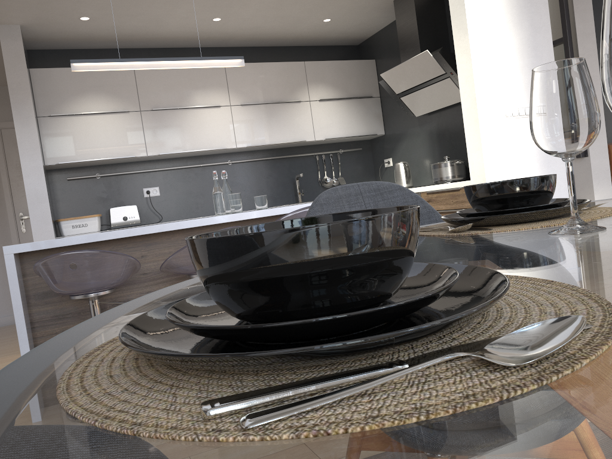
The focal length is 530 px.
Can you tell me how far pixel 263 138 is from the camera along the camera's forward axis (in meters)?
5.12

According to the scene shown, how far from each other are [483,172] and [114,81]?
3.16 m

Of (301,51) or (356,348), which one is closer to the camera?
(356,348)

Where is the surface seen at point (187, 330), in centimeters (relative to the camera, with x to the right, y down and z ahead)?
(-7, 6, 31)

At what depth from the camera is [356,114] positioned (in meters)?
5.52

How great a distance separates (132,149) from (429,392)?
4751 millimetres

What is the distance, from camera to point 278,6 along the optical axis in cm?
441

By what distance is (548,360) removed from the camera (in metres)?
0.24

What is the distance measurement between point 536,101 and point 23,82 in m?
4.29

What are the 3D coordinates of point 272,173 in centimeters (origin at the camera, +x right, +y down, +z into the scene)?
(-35, -58, 548)

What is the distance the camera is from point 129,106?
463 centimetres

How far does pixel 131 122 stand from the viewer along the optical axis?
464 cm

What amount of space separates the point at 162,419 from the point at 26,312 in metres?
2.69

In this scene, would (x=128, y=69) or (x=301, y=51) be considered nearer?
(x=128, y=69)

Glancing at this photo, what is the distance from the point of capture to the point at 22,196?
18.5 feet

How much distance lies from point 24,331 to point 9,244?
3.64 metres

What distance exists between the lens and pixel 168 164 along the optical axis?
507 cm

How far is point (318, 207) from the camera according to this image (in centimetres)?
137

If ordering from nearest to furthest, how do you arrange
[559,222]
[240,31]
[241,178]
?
[559,222] → [240,31] → [241,178]

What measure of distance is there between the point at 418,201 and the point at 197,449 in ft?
4.34

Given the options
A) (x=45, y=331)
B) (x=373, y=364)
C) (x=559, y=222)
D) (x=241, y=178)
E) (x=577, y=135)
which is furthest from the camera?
(x=241, y=178)

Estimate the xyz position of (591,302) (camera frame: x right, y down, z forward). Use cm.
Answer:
(18, 5, 33)
